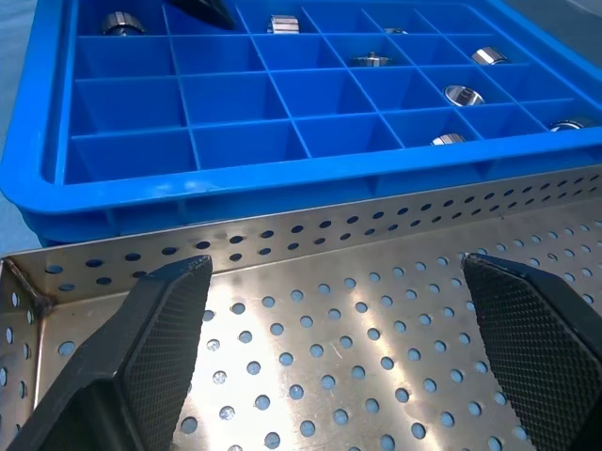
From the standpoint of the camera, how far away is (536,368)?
72mm

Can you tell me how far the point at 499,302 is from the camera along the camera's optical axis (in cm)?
8.5

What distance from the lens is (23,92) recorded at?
173 millimetres

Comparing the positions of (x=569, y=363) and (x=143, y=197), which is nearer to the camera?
(x=569, y=363)

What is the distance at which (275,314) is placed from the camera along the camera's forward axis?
7.59 inches

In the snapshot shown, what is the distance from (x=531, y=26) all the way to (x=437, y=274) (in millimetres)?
268

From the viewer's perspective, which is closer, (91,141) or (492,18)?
(91,141)

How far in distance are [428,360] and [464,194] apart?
0.098m

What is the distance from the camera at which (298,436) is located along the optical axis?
16.1 cm

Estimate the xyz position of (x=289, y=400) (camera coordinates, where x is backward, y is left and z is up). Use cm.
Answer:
(-16.9, 0.2, -8.3)

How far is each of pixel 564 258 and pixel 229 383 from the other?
23.4cm

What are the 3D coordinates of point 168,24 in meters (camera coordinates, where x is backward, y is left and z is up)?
(-0.276, 0.093, 0.146)

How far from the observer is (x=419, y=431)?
0.171 metres

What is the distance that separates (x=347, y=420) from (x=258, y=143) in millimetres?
155

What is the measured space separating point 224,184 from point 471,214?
17.3 centimetres

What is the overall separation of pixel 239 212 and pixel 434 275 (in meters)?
0.125

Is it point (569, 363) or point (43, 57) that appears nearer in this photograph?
point (569, 363)

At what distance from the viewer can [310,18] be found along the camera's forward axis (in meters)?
0.310

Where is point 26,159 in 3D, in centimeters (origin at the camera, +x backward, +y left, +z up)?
(-15.0, 10.8, 2.5)

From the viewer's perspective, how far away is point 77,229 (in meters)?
0.156

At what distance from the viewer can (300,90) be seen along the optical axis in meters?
0.262

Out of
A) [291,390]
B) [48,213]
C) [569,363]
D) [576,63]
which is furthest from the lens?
[576,63]

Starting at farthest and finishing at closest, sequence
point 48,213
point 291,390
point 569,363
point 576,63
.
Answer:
1. point 576,63
2. point 291,390
3. point 48,213
4. point 569,363
